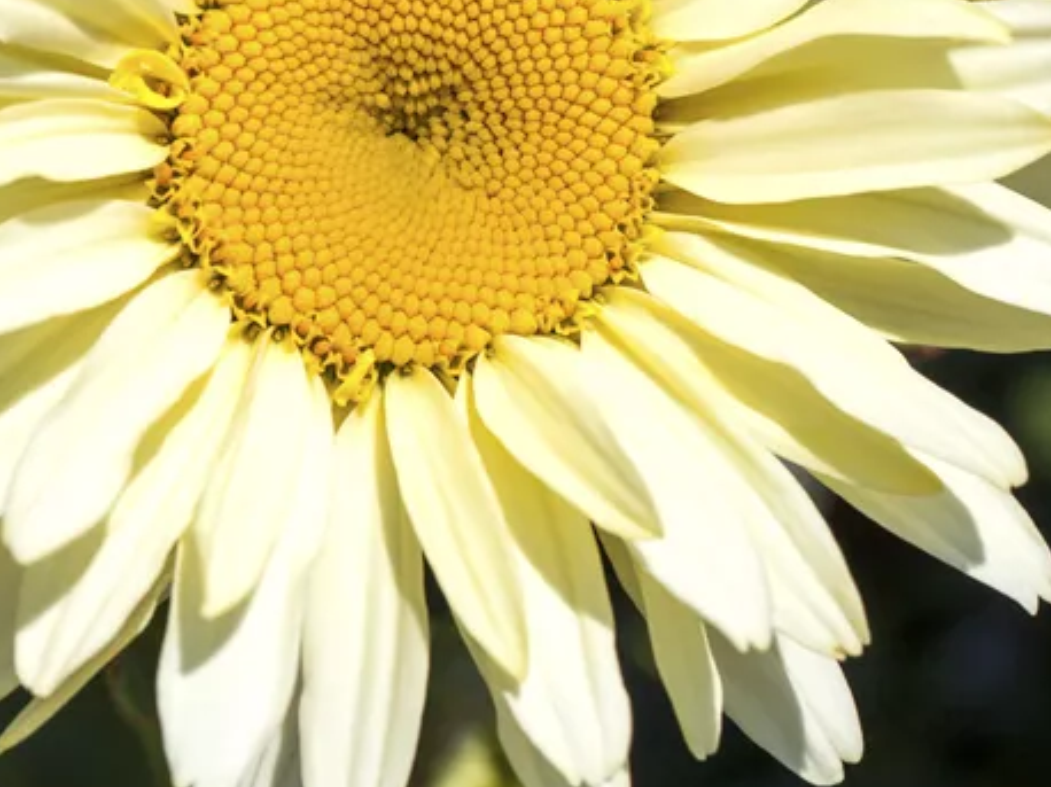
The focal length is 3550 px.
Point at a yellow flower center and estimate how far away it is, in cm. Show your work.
Location: (411, 125)
Edge pixels: (136, 69), (655, 152)
Size in the image = sqrt((655 - 136)**2 + (152 - 69)**2) = 526 px
Real size ~ 2.7 cm
Distance from the camera = focal length * real size / size in the image = 3550 * 2.7 / 526 = 18.2 cm
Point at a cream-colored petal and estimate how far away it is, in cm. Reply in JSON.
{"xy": [359, 648], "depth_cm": 17.2}
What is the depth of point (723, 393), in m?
0.177
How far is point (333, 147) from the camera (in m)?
0.186
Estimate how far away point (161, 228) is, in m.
0.181
